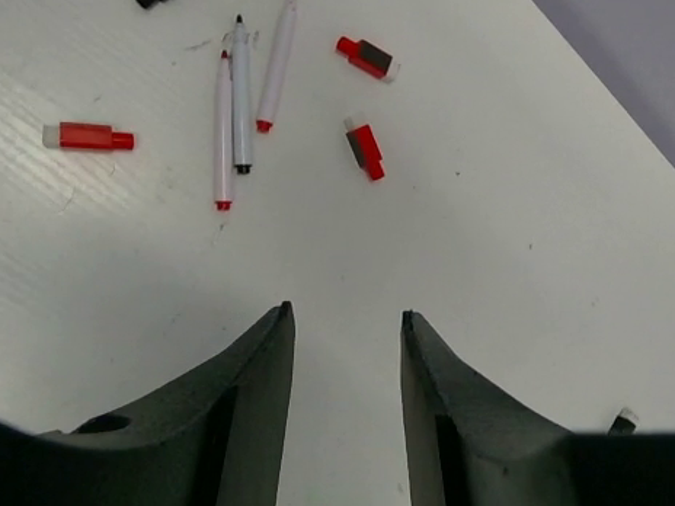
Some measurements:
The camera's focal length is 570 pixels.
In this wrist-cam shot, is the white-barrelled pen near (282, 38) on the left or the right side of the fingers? left
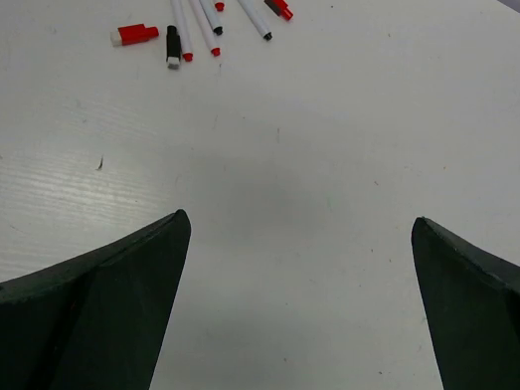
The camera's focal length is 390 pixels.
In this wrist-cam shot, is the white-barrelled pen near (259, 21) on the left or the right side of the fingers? left
